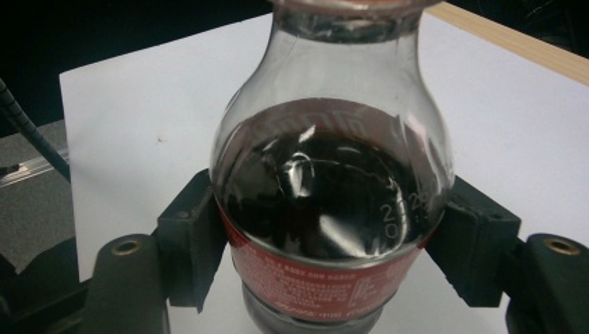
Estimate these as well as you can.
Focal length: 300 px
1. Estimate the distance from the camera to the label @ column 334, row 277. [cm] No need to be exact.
7 cm
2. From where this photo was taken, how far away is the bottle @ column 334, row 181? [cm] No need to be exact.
7 cm
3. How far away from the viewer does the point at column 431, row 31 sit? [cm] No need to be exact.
40 cm
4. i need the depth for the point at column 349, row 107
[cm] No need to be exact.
6 cm
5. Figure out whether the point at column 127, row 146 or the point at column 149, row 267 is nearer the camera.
the point at column 149, row 267
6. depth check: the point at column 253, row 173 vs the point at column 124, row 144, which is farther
the point at column 124, row 144
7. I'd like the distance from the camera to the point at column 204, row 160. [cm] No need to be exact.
28 cm
